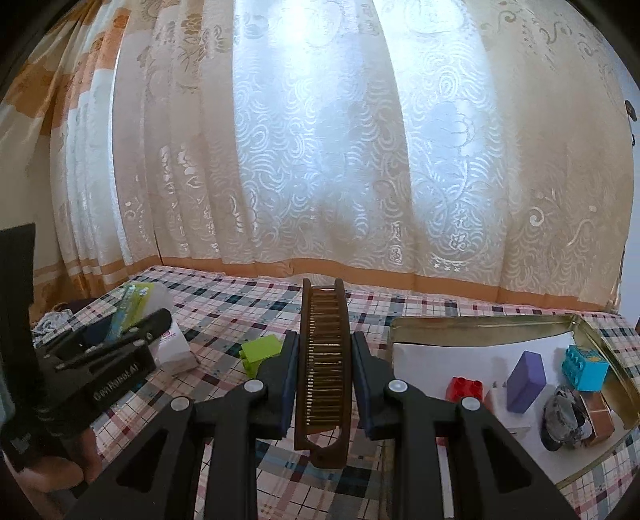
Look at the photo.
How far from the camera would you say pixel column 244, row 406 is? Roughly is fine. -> approximately 7 cm
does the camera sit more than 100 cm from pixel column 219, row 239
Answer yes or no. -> no
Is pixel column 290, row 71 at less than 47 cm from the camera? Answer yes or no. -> yes
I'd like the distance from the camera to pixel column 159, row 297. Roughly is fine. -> approximately 17 cm
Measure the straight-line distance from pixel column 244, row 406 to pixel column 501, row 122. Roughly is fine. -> approximately 39 cm
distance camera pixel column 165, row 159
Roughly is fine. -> approximately 41 cm
